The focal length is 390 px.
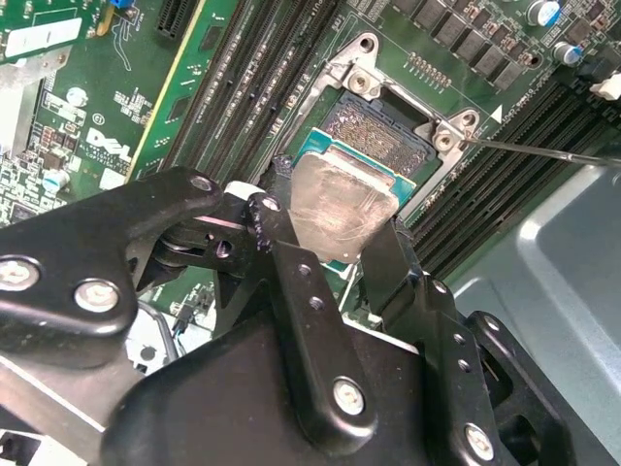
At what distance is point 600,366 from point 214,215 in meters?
0.148

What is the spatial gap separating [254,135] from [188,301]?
11.6cm

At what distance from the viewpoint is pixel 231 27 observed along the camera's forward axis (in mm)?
146

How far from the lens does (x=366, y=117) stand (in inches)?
6.52

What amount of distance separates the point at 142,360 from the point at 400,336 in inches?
9.17

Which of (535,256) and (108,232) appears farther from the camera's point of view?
(535,256)

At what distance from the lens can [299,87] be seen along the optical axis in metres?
0.161

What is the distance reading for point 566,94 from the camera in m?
0.160

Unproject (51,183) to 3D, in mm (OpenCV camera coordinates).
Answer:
(-120, -22, 178)

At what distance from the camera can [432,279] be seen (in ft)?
0.405

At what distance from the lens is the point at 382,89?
16.0 cm

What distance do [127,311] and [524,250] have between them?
191 mm

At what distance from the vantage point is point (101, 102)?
16.5 cm

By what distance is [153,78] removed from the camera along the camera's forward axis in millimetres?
160

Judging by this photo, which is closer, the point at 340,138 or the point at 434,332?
the point at 434,332

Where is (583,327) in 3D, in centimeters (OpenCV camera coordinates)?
(11.0, 3.8, 15.2)

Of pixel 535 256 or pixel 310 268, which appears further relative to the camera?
pixel 535 256
